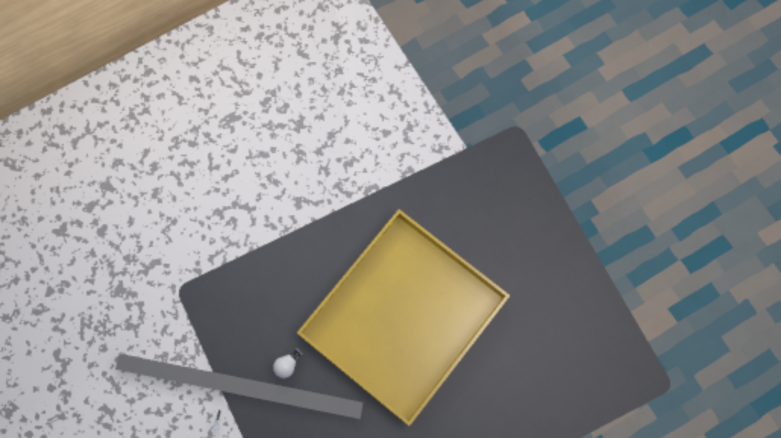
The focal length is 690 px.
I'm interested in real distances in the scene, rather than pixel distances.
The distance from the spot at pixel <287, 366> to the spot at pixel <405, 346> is 14.6cm.
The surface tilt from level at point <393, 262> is 0°.
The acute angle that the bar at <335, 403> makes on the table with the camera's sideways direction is 10°.
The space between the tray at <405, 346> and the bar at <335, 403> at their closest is 1.3cm.
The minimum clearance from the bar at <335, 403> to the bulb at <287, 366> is 1.0cm.
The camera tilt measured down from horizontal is 75°.
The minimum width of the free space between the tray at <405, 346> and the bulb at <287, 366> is 1.4cm.
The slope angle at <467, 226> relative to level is 0°.
